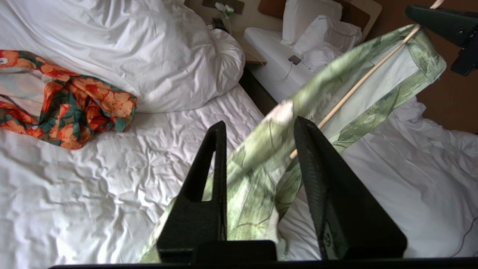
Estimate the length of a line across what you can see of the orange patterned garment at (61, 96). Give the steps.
Actual span ≈ 21.5 cm
Edge pixels: (48, 142), (70, 71)
Span in the image = √((70 - 48)² + (142 - 71)²) = 74 px
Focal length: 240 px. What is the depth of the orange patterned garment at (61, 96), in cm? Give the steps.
Depth = focal length · actual span / span in the image = 240 · 21.5 / 74 = 69.7 cm
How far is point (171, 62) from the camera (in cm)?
81.3
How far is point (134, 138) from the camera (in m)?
0.77
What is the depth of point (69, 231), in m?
0.52
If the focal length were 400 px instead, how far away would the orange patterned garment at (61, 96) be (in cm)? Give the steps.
Depth = focal length · actual span / span in the image = 400 · 21.5 / 74 = 116.2 cm
